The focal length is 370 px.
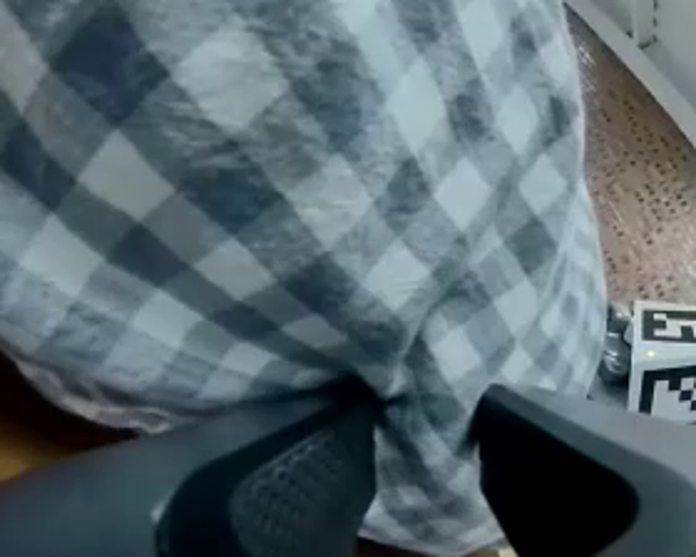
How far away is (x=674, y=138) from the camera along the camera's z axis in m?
2.17

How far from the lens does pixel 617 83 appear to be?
2512 mm

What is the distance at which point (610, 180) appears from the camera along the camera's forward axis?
2431 millimetres

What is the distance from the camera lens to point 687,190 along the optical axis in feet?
6.80

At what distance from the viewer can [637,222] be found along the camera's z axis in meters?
2.26

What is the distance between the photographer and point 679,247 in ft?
6.75

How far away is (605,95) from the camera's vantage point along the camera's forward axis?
2564 millimetres

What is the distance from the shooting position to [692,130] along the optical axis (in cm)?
209.2

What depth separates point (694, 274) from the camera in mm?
1967
